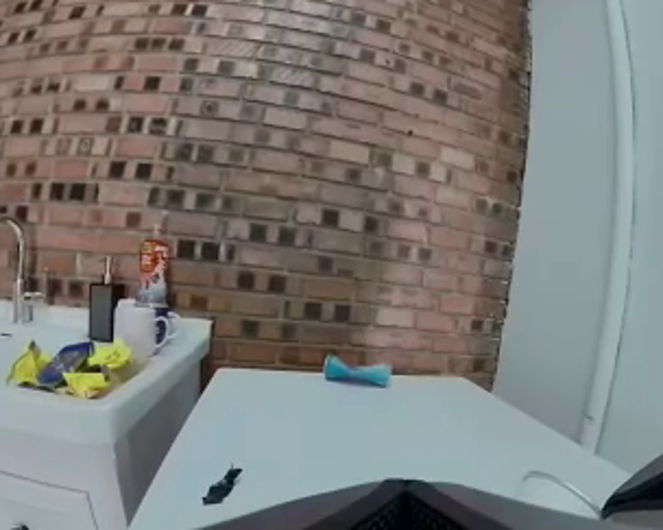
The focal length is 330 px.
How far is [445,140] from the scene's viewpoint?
2.902ft

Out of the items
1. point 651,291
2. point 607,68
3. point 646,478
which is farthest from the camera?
point 607,68

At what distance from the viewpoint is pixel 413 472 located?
326 millimetres

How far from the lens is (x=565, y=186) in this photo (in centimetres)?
71.9

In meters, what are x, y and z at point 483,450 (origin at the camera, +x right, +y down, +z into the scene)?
(0.205, 0.258, 0.378)

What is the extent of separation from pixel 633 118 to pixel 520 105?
1.437 feet

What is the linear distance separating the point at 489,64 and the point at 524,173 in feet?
1.214

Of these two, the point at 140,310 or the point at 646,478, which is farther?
the point at 140,310

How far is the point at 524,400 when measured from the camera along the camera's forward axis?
73.8 cm

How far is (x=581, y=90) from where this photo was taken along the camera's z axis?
0.685 metres

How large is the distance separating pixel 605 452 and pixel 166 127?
126.6cm

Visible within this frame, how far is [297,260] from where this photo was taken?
839 mm

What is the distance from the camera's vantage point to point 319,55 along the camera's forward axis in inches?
33.58

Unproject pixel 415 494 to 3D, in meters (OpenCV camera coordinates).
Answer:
(0.024, 0.072, 0.086)

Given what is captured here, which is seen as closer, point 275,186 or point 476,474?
point 476,474

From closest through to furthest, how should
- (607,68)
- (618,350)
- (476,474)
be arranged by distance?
(476,474) → (618,350) → (607,68)

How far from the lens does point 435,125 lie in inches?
34.72

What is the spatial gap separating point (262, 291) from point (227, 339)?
149mm

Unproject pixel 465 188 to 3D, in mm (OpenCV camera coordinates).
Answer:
(373, -228, 889)

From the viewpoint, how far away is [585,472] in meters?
0.298

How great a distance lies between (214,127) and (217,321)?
481mm

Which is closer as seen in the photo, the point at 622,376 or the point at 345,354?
the point at 622,376

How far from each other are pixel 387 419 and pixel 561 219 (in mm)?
675
